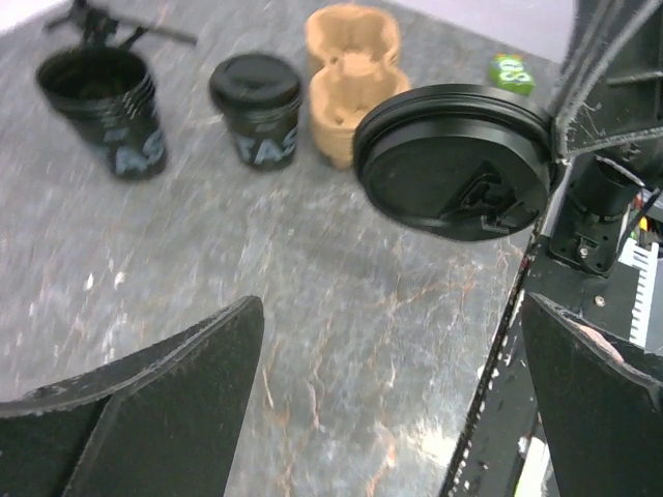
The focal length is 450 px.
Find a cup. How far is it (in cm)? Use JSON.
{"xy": [94, 82], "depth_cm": 42.3}
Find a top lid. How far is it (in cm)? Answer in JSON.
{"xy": [253, 80], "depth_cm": 41.6}
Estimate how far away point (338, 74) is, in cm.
48.5
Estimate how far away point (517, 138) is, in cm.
16.0
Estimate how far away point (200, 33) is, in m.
0.610
